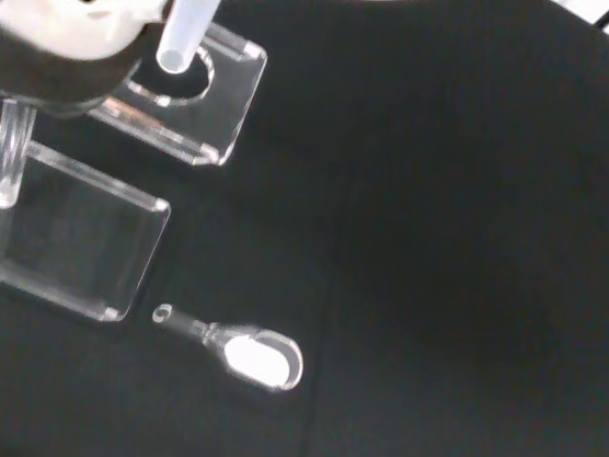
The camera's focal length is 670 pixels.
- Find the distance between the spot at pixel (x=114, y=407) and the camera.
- 40.3 centimeters
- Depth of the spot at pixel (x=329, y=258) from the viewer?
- 52.7 centimeters
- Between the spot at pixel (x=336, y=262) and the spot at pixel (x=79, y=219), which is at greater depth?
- The spot at pixel (x=336, y=262)
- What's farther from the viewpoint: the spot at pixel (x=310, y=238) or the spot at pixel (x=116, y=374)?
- The spot at pixel (x=310, y=238)
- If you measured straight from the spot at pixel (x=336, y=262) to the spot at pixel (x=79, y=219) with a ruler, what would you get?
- 19.7 centimeters
